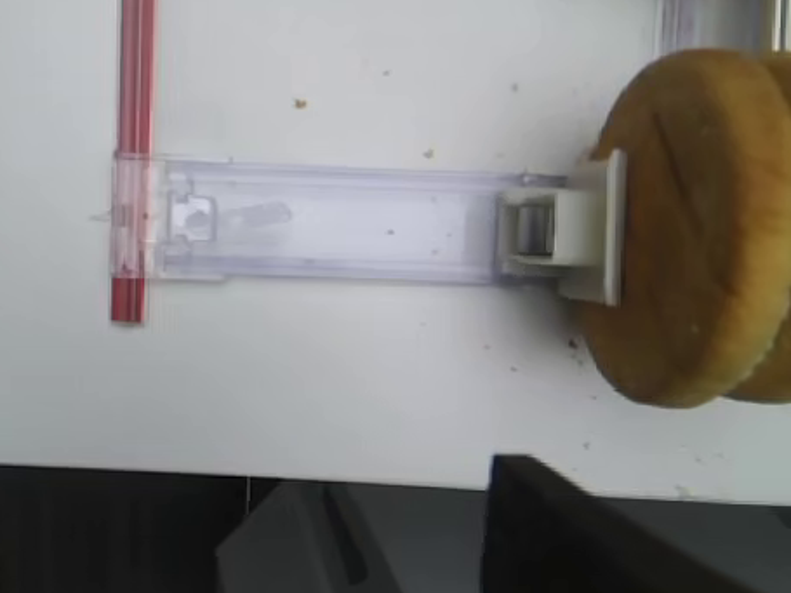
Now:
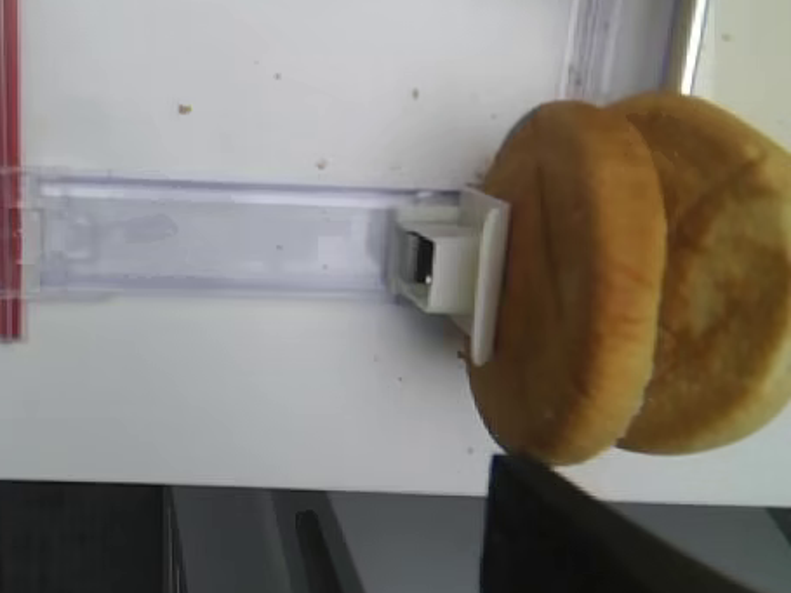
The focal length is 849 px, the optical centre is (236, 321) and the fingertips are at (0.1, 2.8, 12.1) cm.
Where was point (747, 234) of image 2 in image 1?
out of view
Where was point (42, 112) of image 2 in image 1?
[171, 107]
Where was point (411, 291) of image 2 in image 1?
[527, 260]
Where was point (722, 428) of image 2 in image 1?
out of view
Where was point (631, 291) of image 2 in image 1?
[771, 185]
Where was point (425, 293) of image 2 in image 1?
[546, 251]
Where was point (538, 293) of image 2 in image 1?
[668, 220]
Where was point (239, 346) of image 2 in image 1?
[351, 332]
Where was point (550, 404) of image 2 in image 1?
[693, 319]
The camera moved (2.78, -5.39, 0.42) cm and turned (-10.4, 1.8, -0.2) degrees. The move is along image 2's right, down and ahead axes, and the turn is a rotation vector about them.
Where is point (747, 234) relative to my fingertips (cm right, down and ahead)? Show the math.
Match in image 1: out of view, so can't triangulate
Depth ~ 18.5 cm
Right of the camera = (x - centre x) * depth / focal length = (747 - 236) * 18.5 / 849 = 11.1 cm
Down from the camera = (y - centre y) * depth / focal length = (234 - 321) * 18.5 / 849 = -1.9 cm
From the fingertips = (right, down, depth) - fingertips = (11.1, -1.9, 18.5) - (0.1, 2.8, 12.1) = (11.0, -4.7, 6.4) cm
Between the fingers? no
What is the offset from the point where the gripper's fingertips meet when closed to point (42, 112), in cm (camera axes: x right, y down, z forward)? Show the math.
Match in image 1: (171, 107)
Lens distortion: small
With the camera's turn undone = (171, 107) rotated by (10.4, -1.8, 0.2) degrees = (140, -68)
Disparity in y = -68 - 112 = -180 px
Pixels from centre = -68 - 321 = -389 px
Depth = (focal length * move down - pixels from centre * move ahead) / disparity = (849 * (-5.39) - (-389) * 0.42) / (-180) = (-4576.11 - (-163.38)) / (-180) = -4412.73 / (-180) = 24.5 cm
Right of the camera = (x - centre x) * depth / focal length = (42 - 236) * 24.5 / 849 = -5.6 cm
Down from the camera = (y - centre y) * depth / focal length = (112 - 321) * 24.5 / 849 = -6.0 cm
From the fingertips = (right, down, depth) - fingertips = (-5.6, -6.0, 24.5) - (0.1, 2.8, 12.1) = (-5.7, -8.8, 12.4) cm
Between the fingers? no
